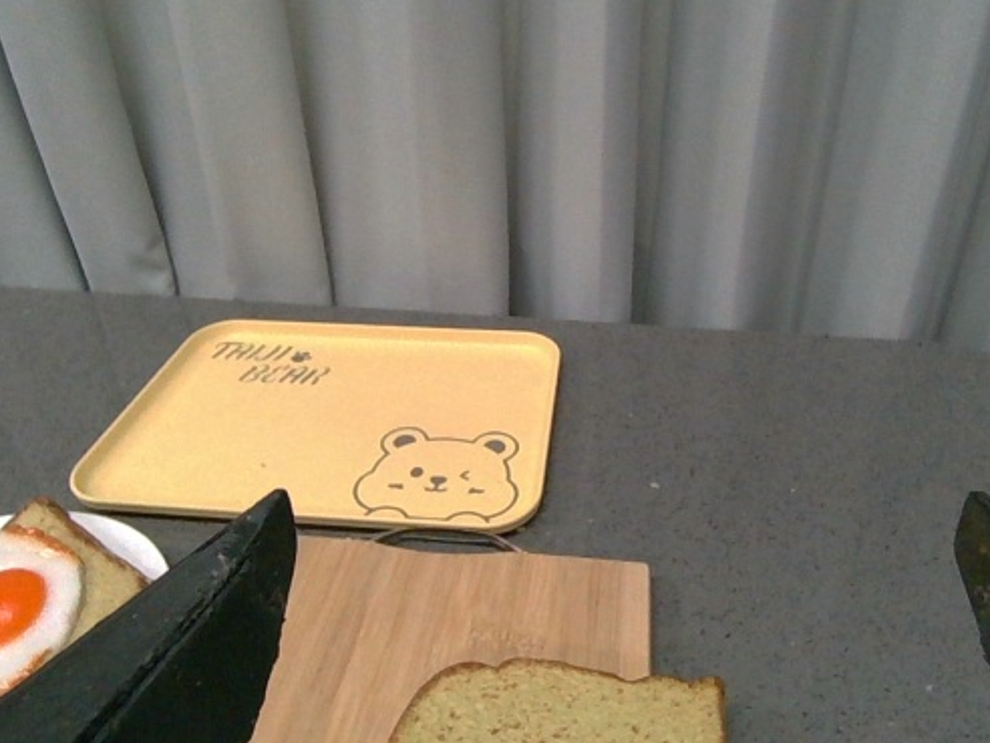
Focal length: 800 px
Operator: Does hugging the left side of the frame give less or more clearance from the plate seen at 143,548 than hugging the right side?
Robot: Less.
Operator: Suppose the plate seen at 143,548 gets bumped leftward in the photo. Does that move it toward the centre?
Robot: No.
